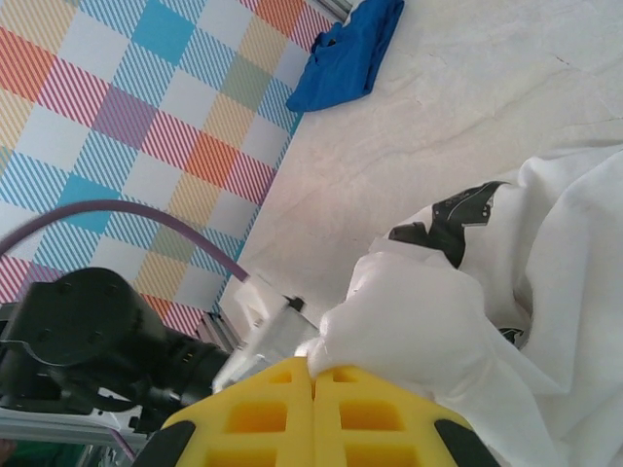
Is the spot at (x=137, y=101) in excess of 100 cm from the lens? no
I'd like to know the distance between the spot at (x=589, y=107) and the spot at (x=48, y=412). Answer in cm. 45.9 cm
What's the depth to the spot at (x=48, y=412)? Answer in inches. 10.2 in
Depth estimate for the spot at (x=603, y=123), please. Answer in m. 0.286 m
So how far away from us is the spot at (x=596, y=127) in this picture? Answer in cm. 28.8 cm
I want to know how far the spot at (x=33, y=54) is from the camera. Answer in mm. 619 mm
